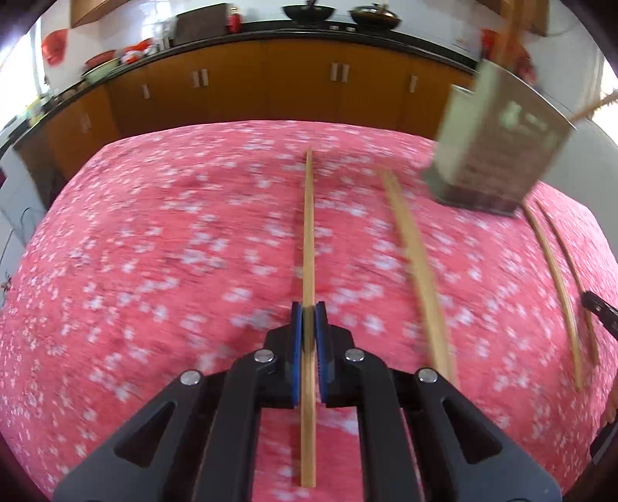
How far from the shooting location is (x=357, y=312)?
132mm

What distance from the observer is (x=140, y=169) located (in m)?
0.212

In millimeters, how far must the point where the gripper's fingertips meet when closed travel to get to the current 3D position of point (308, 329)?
13

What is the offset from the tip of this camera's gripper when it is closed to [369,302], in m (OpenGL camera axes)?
(0.037, 0.005, -0.006)

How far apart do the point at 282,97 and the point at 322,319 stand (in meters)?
1.357

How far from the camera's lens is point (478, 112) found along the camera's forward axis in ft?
0.402

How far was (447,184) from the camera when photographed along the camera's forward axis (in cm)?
18.6

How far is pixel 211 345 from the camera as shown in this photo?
0.114 meters

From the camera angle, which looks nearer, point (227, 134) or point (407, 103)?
point (227, 134)

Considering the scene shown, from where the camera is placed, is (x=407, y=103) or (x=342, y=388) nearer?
(x=342, y=388)

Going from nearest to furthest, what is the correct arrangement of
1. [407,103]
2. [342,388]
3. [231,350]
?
[342,388]
[231,350]
[407,103]

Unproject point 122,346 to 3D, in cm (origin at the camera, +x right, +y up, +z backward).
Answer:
(-11.5, -5.8, -10.5)

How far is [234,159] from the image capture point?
0.219m

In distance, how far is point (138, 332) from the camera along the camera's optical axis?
0.367 feet

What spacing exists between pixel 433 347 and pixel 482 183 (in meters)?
0.163

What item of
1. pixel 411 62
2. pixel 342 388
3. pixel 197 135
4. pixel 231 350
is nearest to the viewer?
pixel 342 388

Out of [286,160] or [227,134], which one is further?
[227,134]

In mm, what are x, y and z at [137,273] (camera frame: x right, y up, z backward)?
(-121, -15, -136)

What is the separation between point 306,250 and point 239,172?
11.0cm

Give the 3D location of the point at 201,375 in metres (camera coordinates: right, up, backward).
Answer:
(-0.035, -0.041, -0.065)

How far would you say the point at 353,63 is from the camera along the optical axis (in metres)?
0.931

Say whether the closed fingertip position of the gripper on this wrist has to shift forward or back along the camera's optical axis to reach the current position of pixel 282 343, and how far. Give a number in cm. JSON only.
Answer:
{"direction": "back", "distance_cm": 4.4}

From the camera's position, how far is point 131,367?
0.322 ft

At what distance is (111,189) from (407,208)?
307 mm

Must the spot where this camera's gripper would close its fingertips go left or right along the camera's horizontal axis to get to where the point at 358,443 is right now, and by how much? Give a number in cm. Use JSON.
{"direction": "right", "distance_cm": 2.5}

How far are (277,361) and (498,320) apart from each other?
0.157 metres

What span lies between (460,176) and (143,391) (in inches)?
11.16
